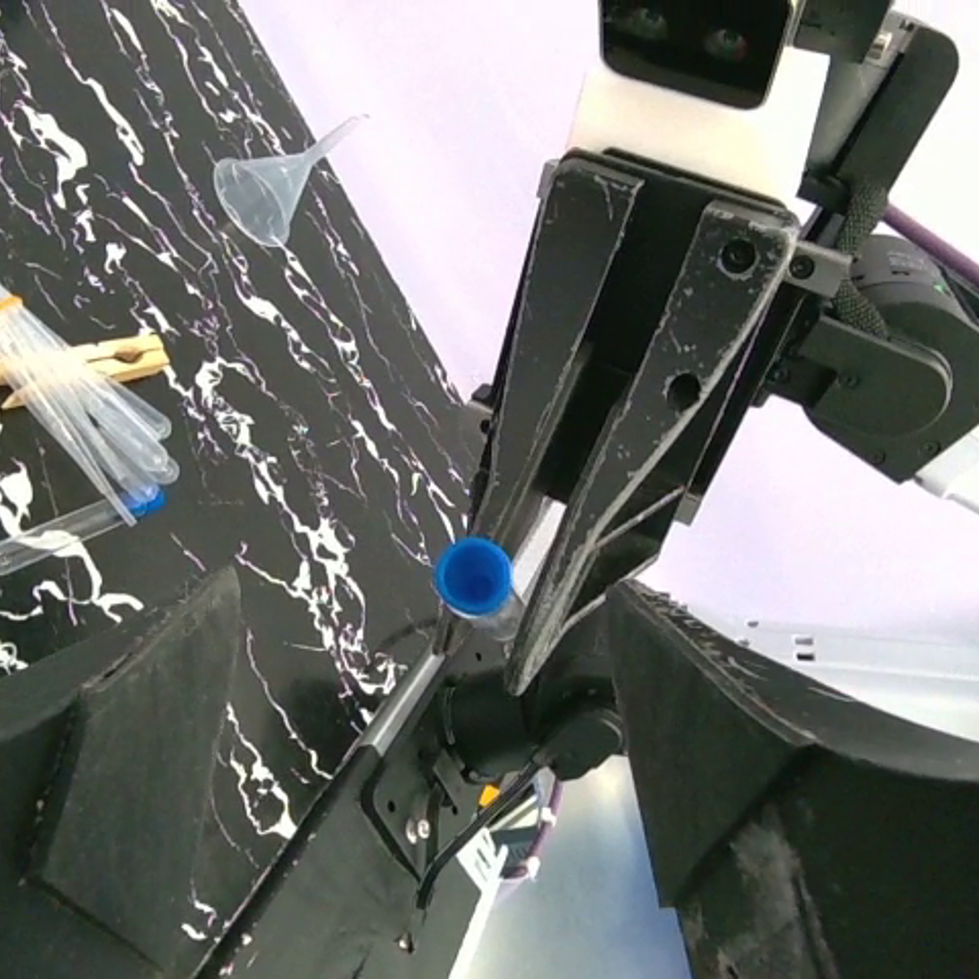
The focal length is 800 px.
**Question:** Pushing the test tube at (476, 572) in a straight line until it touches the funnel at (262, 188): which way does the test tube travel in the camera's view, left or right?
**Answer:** Left.

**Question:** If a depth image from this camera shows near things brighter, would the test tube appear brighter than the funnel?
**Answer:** Yes.

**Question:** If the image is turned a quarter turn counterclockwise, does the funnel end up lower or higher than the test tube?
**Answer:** Lower.

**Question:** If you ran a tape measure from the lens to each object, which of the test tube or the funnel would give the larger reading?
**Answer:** The funnel.

